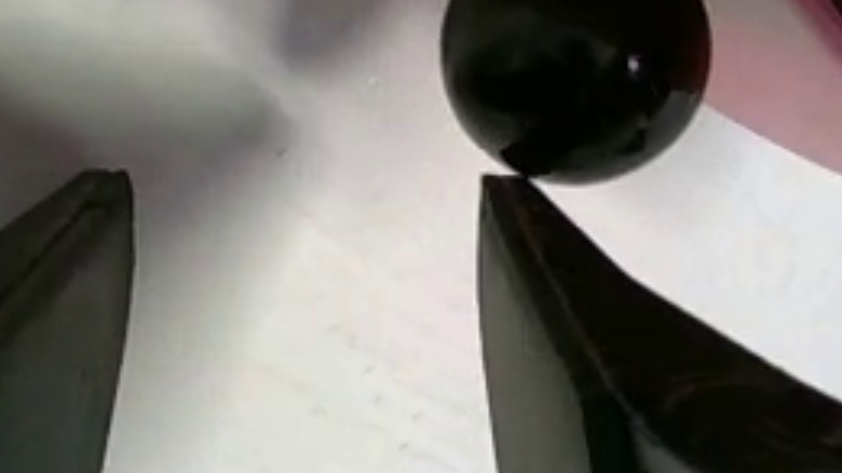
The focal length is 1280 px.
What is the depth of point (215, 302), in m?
0.173
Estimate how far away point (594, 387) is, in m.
0.084
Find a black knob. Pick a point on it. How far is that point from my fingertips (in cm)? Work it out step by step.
Where the fingertips would meet: at (298, 201), depth ≈ 14.9 cm
Black knob: at (574, 30), depth ≈ 12.7 cm
Forward = object depth − fingertip depth = 12.7 − 14.9 = -2.2 cm
Right of the fingertips ≈ 2.8 cm
Down from the fingertips ≈ -1.9 cm
Straight-line distance = √(forward² + right² + down²) = √((-2.2)² + 2.8² + (-1.9)²) = 4.0 cm
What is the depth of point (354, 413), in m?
0.205
